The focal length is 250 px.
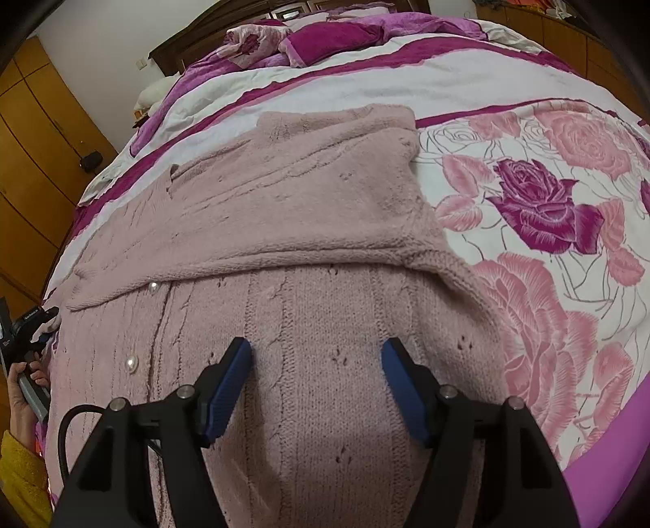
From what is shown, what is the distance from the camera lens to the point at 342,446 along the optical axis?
3.44 inches

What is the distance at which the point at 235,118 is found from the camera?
12.76 inches

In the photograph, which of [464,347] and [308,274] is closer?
[464,347]

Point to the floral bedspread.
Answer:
(548, 195)

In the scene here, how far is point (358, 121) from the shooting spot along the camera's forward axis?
177mm

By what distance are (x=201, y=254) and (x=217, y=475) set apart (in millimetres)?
137

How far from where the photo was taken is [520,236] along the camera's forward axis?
0.343 feet

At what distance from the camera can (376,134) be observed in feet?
0.51

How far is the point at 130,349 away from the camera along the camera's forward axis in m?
0.14

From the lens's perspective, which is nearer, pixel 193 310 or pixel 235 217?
pixel 193 310

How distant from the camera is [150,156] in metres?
0.46

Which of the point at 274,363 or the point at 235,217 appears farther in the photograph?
the point at 235,217

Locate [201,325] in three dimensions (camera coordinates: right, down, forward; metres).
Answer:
(-0.067, 0.028, 0.136)

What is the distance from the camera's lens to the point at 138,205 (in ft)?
0.92

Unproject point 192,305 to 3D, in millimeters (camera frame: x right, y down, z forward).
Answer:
(-78, 18, 146)

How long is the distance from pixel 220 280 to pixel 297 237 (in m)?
0.06

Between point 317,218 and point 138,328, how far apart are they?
15.0 cm

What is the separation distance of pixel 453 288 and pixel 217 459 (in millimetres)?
143
